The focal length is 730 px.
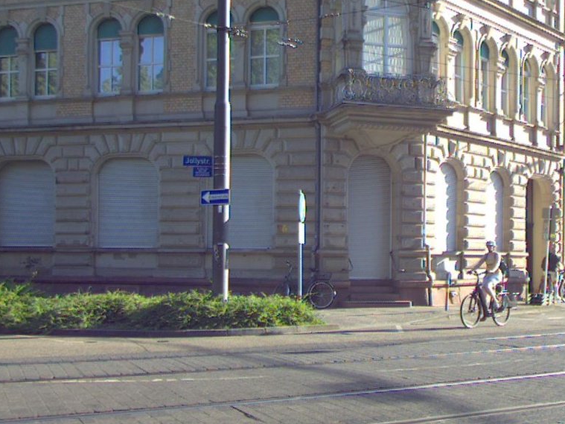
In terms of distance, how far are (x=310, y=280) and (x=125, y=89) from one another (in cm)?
771

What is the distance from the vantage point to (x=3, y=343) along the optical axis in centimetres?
1233

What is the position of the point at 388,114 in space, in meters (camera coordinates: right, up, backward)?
(2.71, 2.39, -18.82)

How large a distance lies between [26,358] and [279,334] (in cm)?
521

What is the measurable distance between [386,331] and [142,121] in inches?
395

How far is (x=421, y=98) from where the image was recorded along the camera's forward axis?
19480 mm

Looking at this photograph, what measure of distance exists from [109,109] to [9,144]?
3379 millimetres

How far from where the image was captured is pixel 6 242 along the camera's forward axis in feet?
74.4

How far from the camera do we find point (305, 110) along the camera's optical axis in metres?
20.1

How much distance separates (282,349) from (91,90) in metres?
12.8

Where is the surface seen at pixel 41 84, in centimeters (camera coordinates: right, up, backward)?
(-731, 370, -2250)

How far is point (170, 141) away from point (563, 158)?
15.2m

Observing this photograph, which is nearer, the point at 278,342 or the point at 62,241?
the point at 278,342

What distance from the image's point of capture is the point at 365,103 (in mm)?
18396

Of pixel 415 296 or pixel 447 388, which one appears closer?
pixel 447 388

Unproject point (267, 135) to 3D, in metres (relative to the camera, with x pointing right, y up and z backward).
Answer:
(-0.40, 2.01, -20.32)

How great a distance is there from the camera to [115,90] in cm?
2149

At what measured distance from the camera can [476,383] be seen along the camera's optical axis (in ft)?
27.7

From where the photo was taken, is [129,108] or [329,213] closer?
[329,213]

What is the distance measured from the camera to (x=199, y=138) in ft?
68.1

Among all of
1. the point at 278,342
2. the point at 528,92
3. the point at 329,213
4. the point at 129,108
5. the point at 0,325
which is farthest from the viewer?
the point at 528,92

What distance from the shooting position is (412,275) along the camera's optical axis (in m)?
20.4

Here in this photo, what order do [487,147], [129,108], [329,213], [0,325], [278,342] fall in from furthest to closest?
[487,147] → [129,108] → [329,213] → [0,325] → [278,342]
